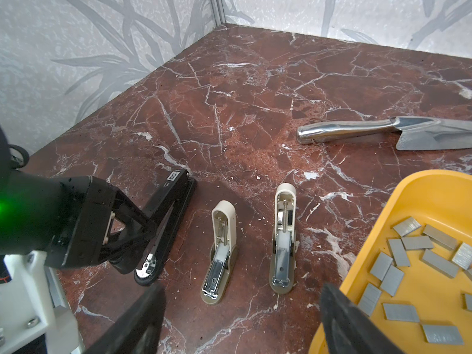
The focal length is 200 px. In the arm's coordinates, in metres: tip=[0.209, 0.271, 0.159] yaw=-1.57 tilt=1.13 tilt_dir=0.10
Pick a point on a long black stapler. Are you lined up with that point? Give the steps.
Long black stapler: pixel (175, 196)
Where the gripper would land if lowered straight down: (267, 319)
Error right in the image ≈ -0.114 m
Error up in the image ≈ 0.138 m
Image right, in the arm's axes = (cos(yaw), sin(yaw)) = (cos(-1.57), sin(-1.57)) = (0.001, -1.000)
Image up, in the arm's axes = (-sin(yaw), cos(yaw)) = (1.000, 0.001)
Move = error right · image right + error up · image up = -0.114 · (0.001, -1.000) + 0.138 · (1.000, 0.001) = (0.138, 0.114) m
Target = tip + move = (0.209, 0.271) + (0.138, 0.114) = (0.347, 0.385) m
Length of the move = √(0.138² + 0.114²) = 0.179 m
Lined up (within 0.02 m)? 0.179 ≥ 0.02, so no
